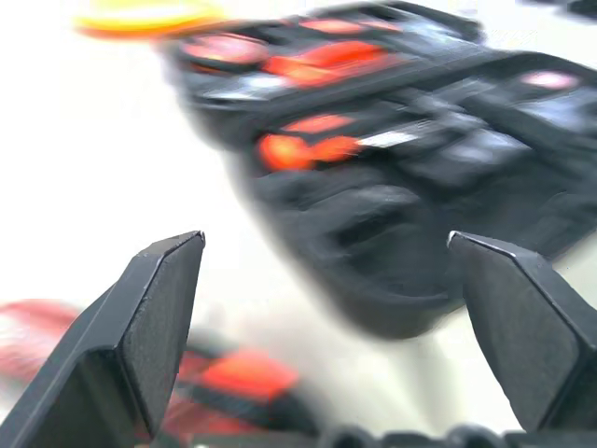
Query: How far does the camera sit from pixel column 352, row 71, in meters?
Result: The camera is 0.241 meters from pixel column 352, row 71.
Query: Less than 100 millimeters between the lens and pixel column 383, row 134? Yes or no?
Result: No
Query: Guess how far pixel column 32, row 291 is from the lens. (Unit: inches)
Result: Looks like 5.8 inches.
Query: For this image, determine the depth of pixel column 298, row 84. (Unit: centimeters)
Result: Close to 22.5 centimeters.
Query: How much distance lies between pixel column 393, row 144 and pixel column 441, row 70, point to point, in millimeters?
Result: My estimate is 100 millimeters.
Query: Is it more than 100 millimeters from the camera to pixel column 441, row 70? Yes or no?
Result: Yes
